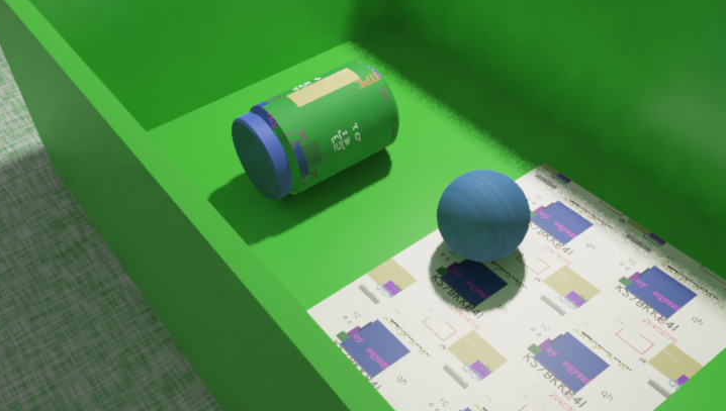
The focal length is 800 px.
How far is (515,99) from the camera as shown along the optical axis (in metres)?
0.753

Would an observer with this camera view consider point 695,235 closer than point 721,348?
No

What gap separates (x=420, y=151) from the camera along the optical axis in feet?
2.316

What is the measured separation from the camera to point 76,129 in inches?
19.74

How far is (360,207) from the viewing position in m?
0.659

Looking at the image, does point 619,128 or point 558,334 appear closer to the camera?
point 558,334

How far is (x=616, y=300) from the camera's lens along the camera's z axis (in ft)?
1.879

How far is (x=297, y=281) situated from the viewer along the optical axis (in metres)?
0.605

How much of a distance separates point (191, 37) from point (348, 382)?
51.8 cm

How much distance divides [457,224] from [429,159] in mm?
141

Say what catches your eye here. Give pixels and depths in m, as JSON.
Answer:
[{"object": "jar", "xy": [315, 129], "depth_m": 0.629}, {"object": "ball", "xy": [483, 215], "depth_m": 0.560}]

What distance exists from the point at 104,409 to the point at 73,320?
8.8 centimetres

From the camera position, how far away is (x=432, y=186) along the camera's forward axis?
2.206 ft

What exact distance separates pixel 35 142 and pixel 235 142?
22.3 centimetres

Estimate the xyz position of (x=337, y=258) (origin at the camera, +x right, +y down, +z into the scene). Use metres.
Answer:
(-0.020, 0.041, 0.620)

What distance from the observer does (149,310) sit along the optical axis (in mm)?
597

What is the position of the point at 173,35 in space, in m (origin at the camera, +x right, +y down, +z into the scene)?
(-0.171, -0.153, 0.714)

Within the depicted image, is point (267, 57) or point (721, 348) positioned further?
point (267, 57)
